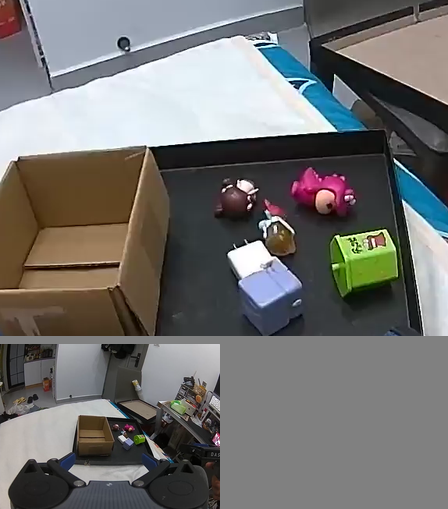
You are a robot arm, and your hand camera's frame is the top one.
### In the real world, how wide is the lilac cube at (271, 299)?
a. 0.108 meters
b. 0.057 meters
b. 0.057 meters

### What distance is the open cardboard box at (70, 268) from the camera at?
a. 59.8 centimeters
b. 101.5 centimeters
a. 59.8 centimeters

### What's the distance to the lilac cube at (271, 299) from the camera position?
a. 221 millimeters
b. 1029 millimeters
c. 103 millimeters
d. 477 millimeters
d. 477 millimeters

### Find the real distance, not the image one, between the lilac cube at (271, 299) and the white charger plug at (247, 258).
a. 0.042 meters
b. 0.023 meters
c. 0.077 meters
c. 0.077 meters

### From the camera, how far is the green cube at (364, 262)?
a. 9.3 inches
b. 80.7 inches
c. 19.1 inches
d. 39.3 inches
c. 19.1 inches

